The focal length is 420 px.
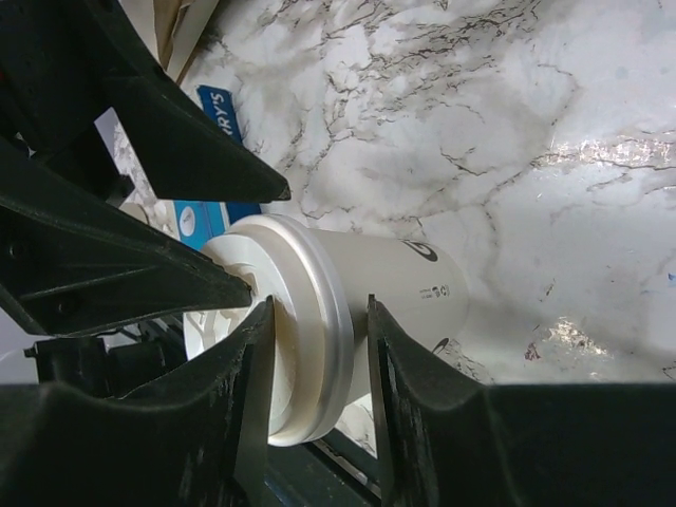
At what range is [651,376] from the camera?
16.0cm

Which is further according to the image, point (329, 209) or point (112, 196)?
point (329, 209)

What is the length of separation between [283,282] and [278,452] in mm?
282

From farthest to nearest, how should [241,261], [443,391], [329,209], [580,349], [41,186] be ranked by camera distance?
[329,209] > [580,349] > [241,261] > [41,186] > [443,391]

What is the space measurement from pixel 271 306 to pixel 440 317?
0.092 meters

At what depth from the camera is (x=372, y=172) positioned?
0.261 metres

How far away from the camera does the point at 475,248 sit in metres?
0.212

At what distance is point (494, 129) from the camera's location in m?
0.201

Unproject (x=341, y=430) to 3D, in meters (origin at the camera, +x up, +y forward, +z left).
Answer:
(-0.125, 0.296, -0.001)

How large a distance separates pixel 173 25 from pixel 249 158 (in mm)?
253

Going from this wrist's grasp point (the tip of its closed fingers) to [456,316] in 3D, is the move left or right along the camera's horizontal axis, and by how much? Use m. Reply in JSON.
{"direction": "right", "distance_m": 0.065}

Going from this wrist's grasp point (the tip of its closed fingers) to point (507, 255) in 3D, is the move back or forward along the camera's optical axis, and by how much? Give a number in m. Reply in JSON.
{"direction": "forward", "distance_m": 0.051}

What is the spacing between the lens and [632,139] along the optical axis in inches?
6.31

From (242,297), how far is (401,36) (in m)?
0.180

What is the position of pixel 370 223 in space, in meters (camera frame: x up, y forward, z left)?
(0.021, 0.265, -0.019)

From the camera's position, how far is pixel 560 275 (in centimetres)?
18.2

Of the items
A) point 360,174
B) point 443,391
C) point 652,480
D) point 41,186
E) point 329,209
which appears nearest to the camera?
point 652,480

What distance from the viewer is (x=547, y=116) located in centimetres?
18.3

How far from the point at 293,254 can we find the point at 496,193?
0.113 meters

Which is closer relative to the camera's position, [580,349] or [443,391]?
[443,391]

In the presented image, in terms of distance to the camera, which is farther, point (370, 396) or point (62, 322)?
point (370, 396)

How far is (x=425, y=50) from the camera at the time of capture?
0.227m

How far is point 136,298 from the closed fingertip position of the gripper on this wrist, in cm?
7.4

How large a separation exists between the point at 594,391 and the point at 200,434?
0.055 meters

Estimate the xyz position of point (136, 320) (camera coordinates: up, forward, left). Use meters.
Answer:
(-0.026, 0.166, 0.082)

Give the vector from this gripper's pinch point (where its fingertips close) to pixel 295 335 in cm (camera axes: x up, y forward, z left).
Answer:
(-0.6, -1.6, 0.9)

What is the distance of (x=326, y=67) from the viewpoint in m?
0.286
